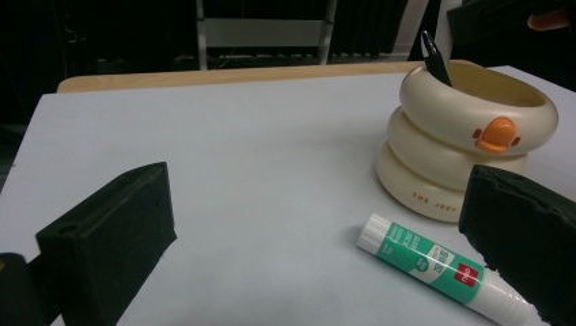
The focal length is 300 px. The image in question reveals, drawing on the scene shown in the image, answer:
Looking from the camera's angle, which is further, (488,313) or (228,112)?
(228,112)

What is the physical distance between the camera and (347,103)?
1.249 feet

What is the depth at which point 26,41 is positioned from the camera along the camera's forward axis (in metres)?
1.005

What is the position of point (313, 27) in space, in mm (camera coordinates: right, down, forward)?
(149, -811, 1758)

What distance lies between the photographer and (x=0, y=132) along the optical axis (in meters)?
1.050

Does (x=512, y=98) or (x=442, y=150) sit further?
(x=512, y=98)

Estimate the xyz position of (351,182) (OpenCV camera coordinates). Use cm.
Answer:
(5.5, 1.7, 25.8)

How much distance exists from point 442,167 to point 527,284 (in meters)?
0.143

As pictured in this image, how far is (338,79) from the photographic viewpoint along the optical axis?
445 millimetres

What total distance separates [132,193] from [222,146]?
0.709ft

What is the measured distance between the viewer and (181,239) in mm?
194

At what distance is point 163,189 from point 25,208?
0.193 metres

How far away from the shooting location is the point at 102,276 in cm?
5.8

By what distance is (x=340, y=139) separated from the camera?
1.024 feet

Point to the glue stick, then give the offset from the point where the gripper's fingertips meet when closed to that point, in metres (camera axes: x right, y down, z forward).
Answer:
[442, 268], offset (0.081, 0.054, 0.059)

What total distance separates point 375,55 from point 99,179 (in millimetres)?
2792

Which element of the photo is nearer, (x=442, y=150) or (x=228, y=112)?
(x=442, y=150)

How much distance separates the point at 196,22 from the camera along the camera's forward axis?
1544 mm
